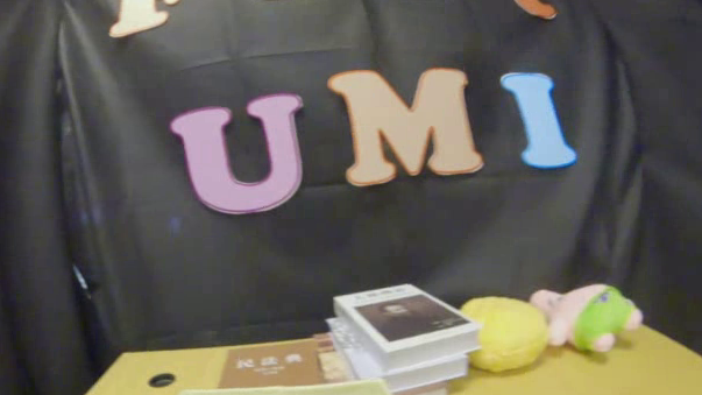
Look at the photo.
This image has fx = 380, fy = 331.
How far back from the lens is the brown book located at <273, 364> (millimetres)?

About 595 millimetres

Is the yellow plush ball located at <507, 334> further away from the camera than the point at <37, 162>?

No

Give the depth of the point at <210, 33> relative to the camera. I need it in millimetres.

About 916 millimetres

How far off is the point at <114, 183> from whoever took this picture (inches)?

About 33.6 inches

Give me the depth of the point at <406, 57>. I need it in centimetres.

About 99.3 centimetres

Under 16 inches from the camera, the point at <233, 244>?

No

